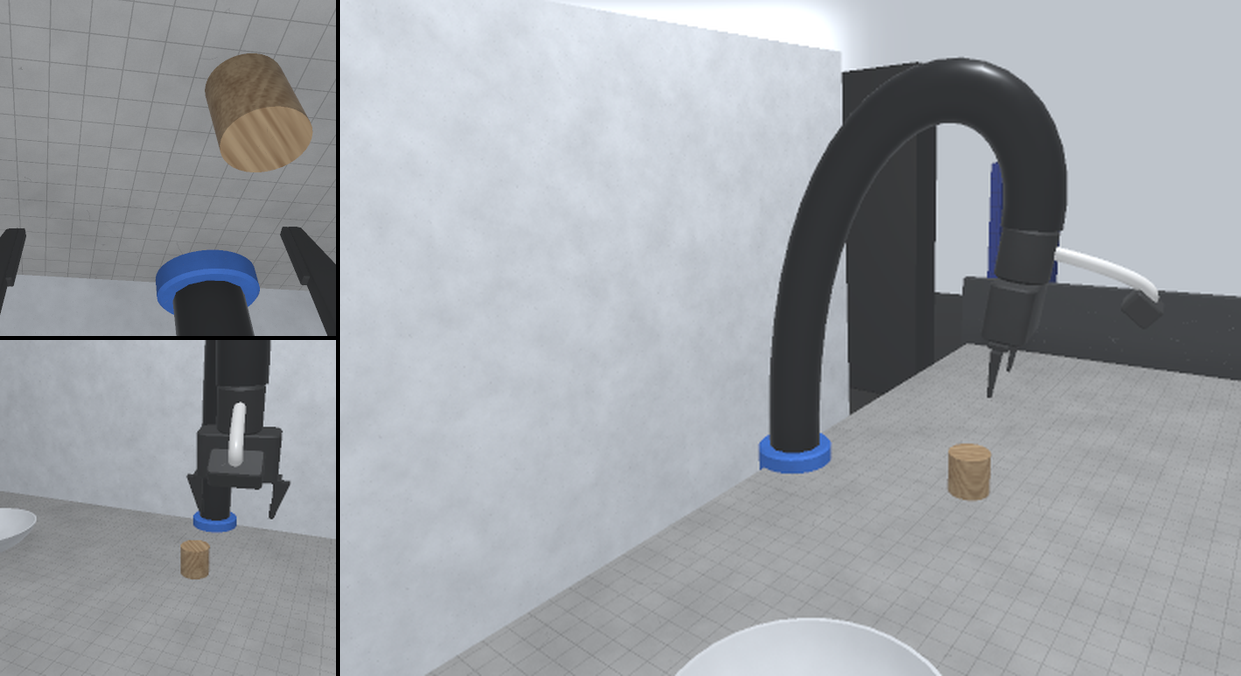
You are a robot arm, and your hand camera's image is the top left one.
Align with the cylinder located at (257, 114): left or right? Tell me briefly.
Right, I think.
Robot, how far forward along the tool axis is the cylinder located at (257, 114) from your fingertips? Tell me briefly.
Approximately 61 mm.
